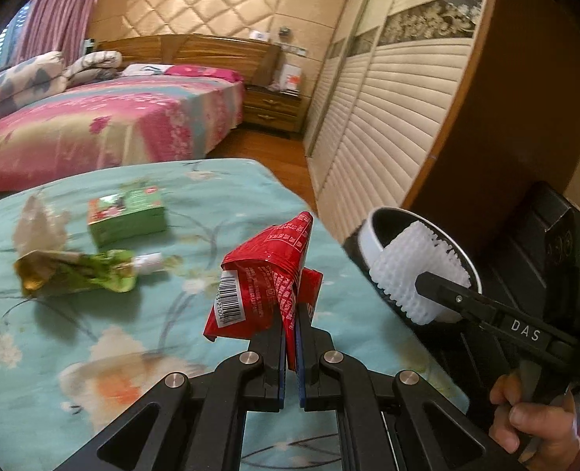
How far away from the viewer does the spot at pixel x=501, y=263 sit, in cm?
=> About 48.7 centimeters
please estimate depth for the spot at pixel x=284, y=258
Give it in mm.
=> About 123 millimeters
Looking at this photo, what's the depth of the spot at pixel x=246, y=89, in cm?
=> About 192.5 centimeters
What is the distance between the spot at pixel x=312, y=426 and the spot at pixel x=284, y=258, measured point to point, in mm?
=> About 120 millimeters
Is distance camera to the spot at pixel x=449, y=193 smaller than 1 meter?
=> Yes
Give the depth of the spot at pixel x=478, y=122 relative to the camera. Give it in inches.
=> About 13.5 inches
